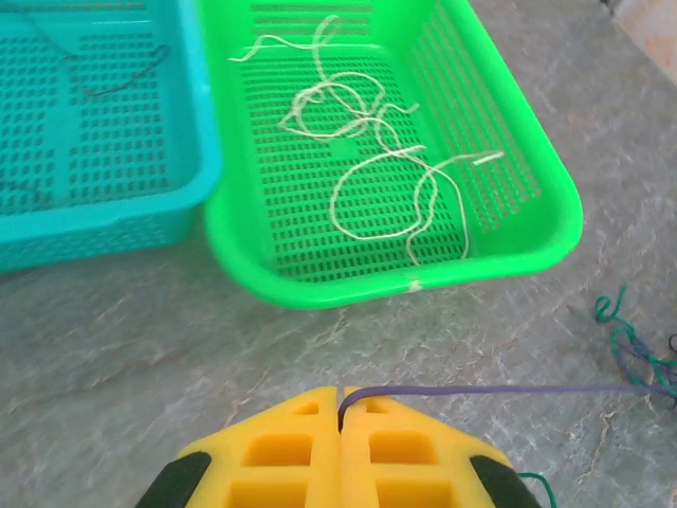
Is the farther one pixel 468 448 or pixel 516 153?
pixel 516 153

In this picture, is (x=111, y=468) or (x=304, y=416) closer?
(x=304, y=416)

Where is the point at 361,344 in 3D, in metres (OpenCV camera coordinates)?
(0.022, 0.070, 0.327)

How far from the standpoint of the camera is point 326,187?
38.3 centimetres

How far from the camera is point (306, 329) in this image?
326 millimetres

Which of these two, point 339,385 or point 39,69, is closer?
point 339,385

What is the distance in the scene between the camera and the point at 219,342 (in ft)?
1.020

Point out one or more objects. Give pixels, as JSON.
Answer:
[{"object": "purple cable", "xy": [497, 391]}]

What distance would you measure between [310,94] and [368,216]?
0.498 feet

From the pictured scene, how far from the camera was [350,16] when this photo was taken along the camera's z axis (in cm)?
46.1

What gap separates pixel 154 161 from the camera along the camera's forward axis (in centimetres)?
36.8

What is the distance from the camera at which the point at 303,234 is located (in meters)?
0.357

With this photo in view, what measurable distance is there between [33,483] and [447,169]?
406 mm

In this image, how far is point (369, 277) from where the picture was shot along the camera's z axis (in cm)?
24.7

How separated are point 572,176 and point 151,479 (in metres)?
0.481

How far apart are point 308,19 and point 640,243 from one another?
423 mm

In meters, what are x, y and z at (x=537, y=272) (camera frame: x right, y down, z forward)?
(0.190, 0.016, 0.385)

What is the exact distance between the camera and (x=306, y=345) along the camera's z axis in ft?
1.050
